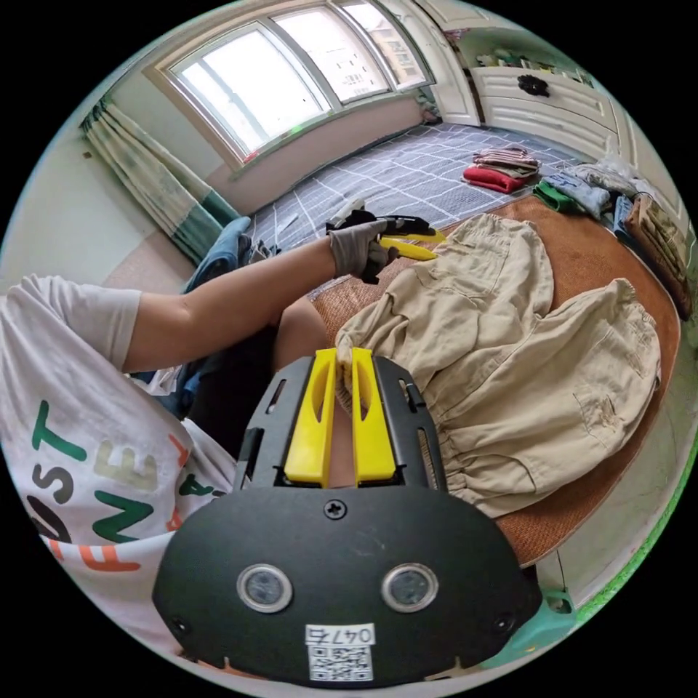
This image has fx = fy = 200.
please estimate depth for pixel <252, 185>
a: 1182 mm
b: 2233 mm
a
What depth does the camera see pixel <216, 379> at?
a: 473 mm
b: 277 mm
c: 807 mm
b
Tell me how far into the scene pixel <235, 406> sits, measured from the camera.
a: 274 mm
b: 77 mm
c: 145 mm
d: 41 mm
a
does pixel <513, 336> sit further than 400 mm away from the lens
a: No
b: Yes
a
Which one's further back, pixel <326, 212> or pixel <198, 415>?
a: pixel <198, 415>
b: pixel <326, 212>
b
